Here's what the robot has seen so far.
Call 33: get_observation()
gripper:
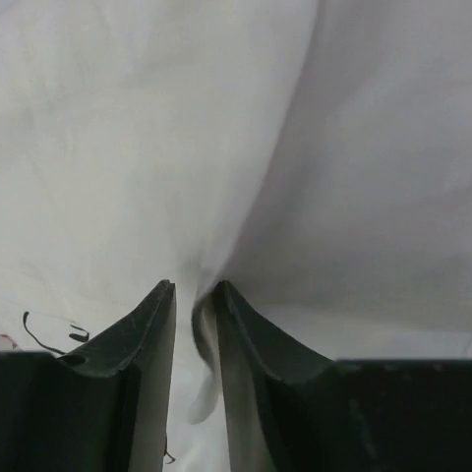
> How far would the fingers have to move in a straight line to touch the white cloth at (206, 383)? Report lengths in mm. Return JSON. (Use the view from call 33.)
{"value_mm": 64}
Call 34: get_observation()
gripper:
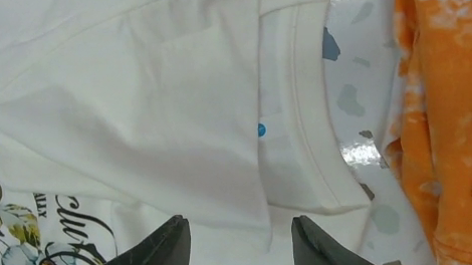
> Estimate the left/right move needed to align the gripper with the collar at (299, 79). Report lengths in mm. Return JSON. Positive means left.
{"left_mm": -37}
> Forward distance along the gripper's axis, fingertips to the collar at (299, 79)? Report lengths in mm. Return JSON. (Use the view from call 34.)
{"value_mm": 123}
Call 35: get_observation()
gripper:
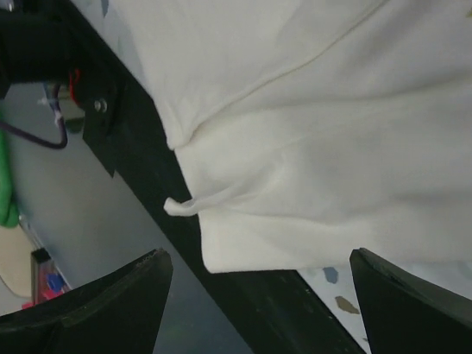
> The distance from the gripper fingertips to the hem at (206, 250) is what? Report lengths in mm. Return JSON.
{"value_mm": 160}
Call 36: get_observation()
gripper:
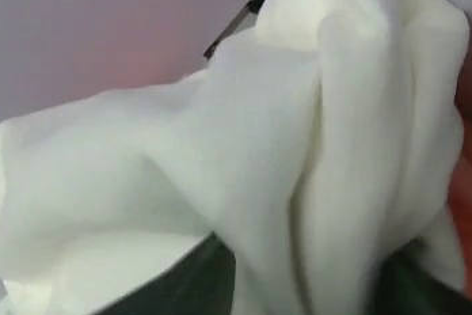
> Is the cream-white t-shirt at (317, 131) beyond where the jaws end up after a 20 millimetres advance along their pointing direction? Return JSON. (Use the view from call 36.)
{"value": false}
